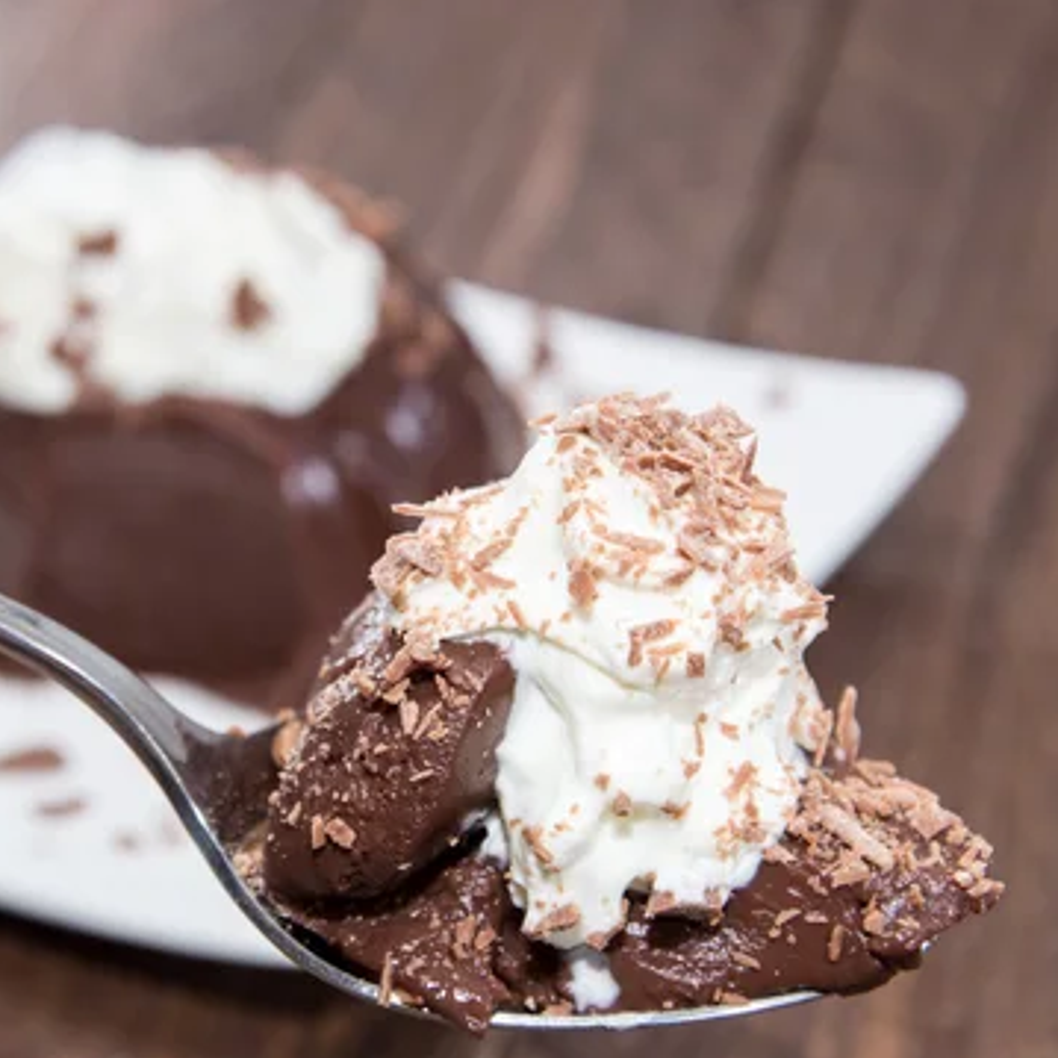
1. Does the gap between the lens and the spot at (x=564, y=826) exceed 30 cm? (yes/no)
No.
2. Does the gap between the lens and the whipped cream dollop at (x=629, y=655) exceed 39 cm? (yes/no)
No.
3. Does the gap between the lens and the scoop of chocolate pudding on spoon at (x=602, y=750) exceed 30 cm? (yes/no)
No.
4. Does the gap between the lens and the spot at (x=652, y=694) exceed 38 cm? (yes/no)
No.
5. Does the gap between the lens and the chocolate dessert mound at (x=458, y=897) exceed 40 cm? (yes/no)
No.
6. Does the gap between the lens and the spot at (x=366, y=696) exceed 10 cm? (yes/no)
Yes.
